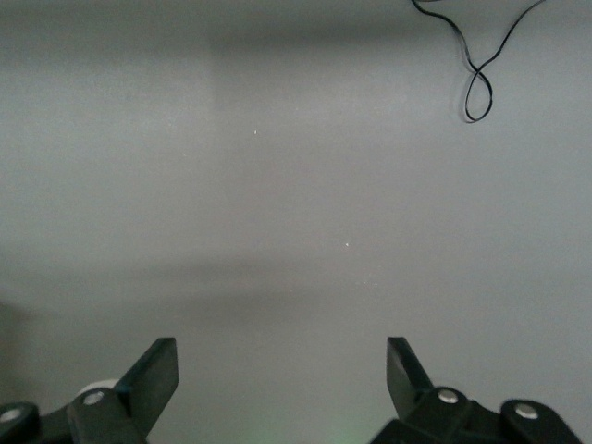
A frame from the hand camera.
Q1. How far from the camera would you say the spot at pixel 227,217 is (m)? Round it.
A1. Approximately 0.59 meters.

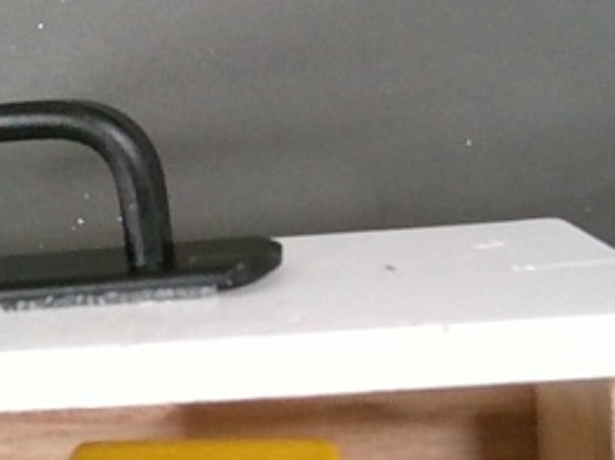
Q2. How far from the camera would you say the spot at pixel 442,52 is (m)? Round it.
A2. Approximately 0.31 meters.

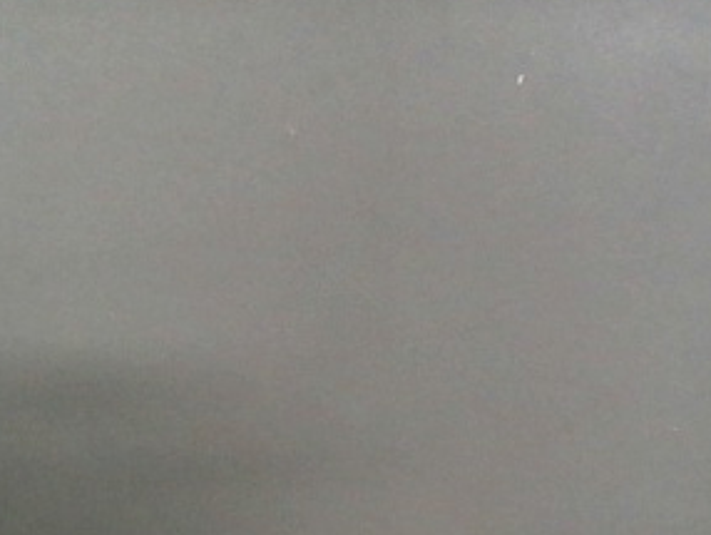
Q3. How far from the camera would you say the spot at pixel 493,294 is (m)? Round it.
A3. Approximately 0.52 meters.

